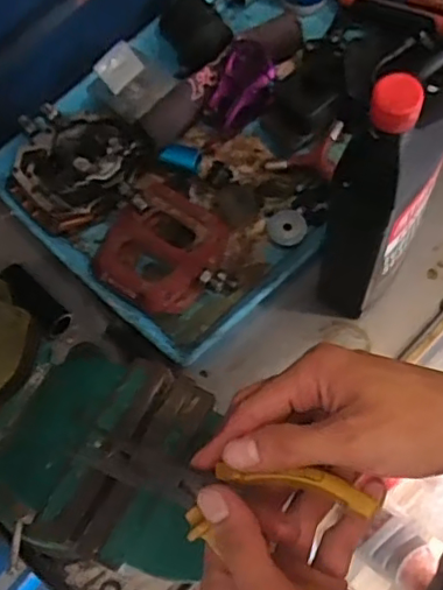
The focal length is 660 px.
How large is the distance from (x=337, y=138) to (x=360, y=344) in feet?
0.721

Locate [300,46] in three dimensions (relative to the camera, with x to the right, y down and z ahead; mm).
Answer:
(84, -255, 752)

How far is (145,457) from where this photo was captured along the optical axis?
34.6 cm

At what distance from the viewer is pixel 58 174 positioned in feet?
2.095

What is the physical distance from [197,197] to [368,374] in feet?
1.373

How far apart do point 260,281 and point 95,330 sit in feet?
0.552

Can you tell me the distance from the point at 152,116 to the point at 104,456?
1.392 feet

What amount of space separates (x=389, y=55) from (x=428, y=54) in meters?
0.044

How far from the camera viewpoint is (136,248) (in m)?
0.662

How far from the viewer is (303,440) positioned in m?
0.313

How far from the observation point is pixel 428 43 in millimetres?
728

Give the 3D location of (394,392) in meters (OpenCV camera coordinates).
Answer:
(0.083, 0.047, 0.311)

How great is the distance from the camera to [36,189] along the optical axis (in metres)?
0.651

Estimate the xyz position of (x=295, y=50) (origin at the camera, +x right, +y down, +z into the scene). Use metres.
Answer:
(0.079, -0.250, 0.751)

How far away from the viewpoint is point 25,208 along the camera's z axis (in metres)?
0.662

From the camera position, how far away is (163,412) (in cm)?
40.4

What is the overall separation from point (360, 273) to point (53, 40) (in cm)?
36.3

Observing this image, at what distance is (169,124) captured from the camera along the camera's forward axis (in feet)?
2.287
